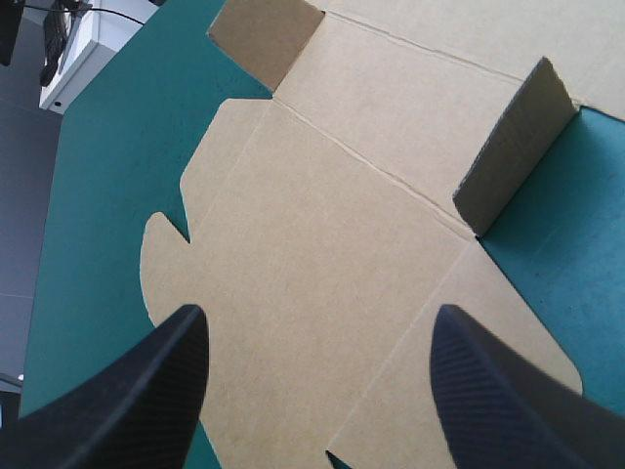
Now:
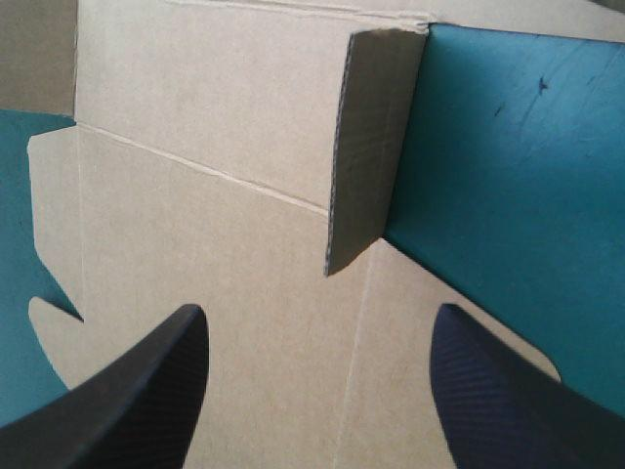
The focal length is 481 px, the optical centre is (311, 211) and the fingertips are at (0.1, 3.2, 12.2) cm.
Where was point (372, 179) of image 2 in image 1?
[500, 179]
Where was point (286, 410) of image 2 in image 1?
[329, 358]
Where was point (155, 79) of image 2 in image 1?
[351, 86]
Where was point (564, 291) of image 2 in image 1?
[613, 323]
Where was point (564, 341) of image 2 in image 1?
[596, 361]
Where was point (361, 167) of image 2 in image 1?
[498, 160]
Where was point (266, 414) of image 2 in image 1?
[308, 357]
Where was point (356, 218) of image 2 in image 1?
[476, 196]
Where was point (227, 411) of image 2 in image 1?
[274, 346]
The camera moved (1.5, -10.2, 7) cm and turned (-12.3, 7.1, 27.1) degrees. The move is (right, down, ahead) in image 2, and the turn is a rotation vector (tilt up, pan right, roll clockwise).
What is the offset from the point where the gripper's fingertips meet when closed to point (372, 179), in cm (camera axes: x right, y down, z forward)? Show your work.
Same point in image 1: (500, 179)
Lens distortion: small
Corrected for the turn = (500, 179) rotated by (12.3, -7.1, -27.1) degrees = (385, 7)
Disparity in y = 7 - 179 = -172 px
Pixels from centre = 7 - 211 = -204 px
Depth = (focal length * move down - pixels from centre * move ahead) / disparity = (481 * (-10.2) - (-204) * 7) / (-172) = (-4906.2 - (-1428)) / (-172) = -3478.2 / (-172) = 20.2 cm
Right of the camera = (x - centre x) * depth / focal length = (372 - 311) * 20.2 / 481 = 2.6 cm
Down from the camera = (y - centre y) * depth / focal length = (179 - 211) * 20.2 / 481 = -1.3 cm
From the fingertips = (right, down, depth) - fingertips = (2.6, -1.3, 20.2) - (0.1, 3.2, 12.2) = (2.5, -4.5, 8.0) cm
If I closed now, would that point be between the fingertips? no
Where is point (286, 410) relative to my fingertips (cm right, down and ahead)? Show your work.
Same point in image 1: (329, 358)
Lens distortion: small
Corrected for the turn = (329, 358) rotated by (12.3, -7.1, -27.1) degrees = (311, 244)
Disparity in y = 244 - 410 = -166 px
Pixels from centre = 244 - 211 = 33 px
Depth = (focal length * move down - pixels from centre * move ahead) / disparity = (481 * (-10.2) - 33 * 7) / (-166) = (-4906.2 - 231) / (-166) = -5137.2 / (-166) = 30.9 cm
Right of the camera = (x - centre x) * depth / focal length = (286 - 311) * 30.9 / 481 = -1.6 cm
Down from the camera = (y - centre y) * depth / focal length = (410 - 211) * 30.9 / 481 = 12.8 cm
From the fingertips = (right, down, depth) - fingertips = (-1.6, 12.8, 30.9) - (0.1, 3.2, 12.2) = (-1.7, 9.6, 18.7) cm
If I closed now, would that point be between the fingertips? no
